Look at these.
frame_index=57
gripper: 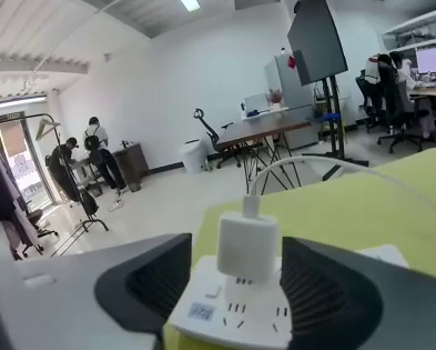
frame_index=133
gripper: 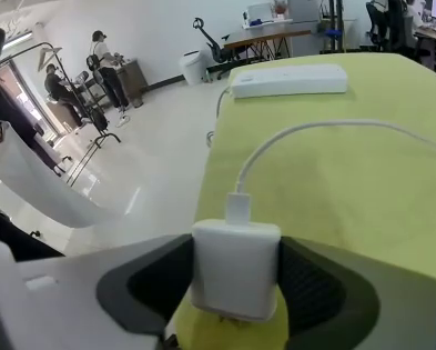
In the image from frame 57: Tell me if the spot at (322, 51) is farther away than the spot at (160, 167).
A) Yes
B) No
B
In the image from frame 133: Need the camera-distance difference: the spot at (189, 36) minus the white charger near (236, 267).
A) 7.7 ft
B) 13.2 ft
A
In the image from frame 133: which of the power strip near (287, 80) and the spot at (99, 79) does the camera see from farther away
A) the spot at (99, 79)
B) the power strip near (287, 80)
A
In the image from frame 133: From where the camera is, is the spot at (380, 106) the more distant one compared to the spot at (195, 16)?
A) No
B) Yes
A
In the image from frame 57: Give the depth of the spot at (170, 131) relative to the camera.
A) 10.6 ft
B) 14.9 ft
A
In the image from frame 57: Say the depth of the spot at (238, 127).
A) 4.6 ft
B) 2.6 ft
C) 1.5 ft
A
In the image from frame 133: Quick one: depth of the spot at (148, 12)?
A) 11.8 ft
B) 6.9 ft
B
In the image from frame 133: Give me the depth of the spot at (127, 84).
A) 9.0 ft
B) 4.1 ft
A
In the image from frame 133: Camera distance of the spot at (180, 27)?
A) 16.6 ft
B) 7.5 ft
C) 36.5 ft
B
